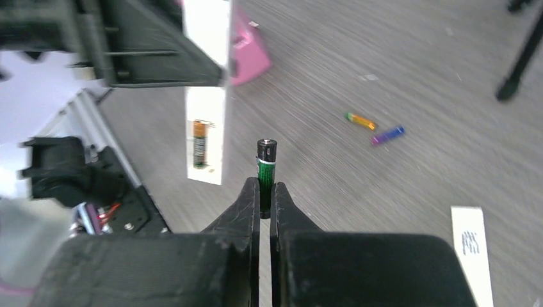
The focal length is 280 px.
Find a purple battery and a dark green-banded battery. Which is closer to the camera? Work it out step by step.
Purple battery: at (394, 132), depth: about 35.4 cm
Dark green-banded battery: at (266, 145), depth: about 13.4 cm
Depths: 13.4 < 35.4
Closer to the camera: dark green-banded battery
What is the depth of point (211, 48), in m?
0.197
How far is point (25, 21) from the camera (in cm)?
20.0
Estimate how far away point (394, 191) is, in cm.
33.7
